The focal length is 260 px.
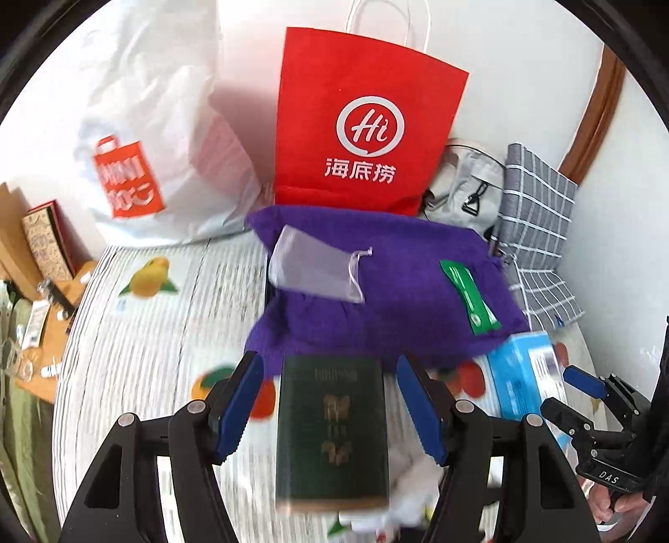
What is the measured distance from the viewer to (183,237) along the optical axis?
280mm

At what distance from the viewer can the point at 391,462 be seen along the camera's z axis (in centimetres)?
19.9

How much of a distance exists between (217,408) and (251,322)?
194mm

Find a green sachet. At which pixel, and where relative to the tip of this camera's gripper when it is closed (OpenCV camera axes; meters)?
(470, 293), offset (0.200, -0.031, 0.199)

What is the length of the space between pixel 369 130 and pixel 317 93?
0.262 feet

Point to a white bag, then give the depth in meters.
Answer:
[167,125], 0.156 meters

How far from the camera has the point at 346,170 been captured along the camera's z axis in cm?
31.5

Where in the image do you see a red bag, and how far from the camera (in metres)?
(363, 121), 0.258 metres

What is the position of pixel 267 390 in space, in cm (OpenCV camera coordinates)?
(-5.9, 9.4, 22.3)

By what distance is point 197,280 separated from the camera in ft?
0.912

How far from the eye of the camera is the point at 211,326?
24.9 centimetres

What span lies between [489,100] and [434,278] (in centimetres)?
38.0

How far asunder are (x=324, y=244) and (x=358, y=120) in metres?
0.161

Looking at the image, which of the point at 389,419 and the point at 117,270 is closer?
the point at 389,419

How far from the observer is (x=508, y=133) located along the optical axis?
0.370 metres

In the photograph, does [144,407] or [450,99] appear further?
[450,99]

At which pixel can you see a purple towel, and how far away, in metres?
(397,288), 0.318 metres

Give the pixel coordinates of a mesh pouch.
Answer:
(314,271)

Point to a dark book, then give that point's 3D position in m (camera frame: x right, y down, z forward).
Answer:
[332, 430], at (0.002, 0.095, 0.156)

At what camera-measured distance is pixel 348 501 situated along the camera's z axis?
5.01 inches

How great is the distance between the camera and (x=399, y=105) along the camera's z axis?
241mm

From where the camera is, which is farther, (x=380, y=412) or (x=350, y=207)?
(x=350, y=207)

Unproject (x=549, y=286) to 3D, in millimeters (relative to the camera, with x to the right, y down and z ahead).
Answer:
(442, -8, 379)
